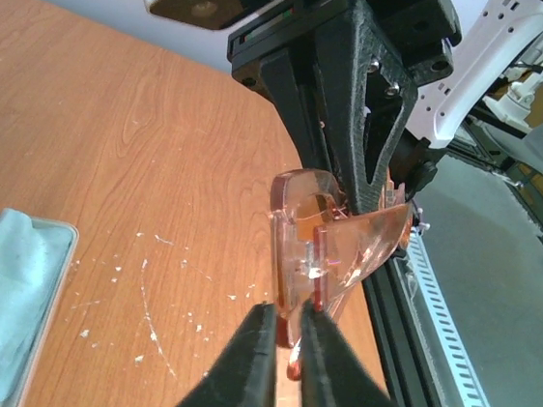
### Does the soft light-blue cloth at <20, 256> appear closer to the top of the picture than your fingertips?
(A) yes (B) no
A

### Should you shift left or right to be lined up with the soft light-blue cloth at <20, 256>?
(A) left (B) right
A

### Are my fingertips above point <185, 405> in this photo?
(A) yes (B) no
A

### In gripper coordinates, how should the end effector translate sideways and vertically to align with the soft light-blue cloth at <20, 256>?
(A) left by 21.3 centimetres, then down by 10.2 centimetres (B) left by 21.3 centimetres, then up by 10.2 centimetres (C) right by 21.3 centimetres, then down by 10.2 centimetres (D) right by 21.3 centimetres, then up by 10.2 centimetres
A

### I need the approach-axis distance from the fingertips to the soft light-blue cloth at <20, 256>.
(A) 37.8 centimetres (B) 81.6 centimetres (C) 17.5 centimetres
C

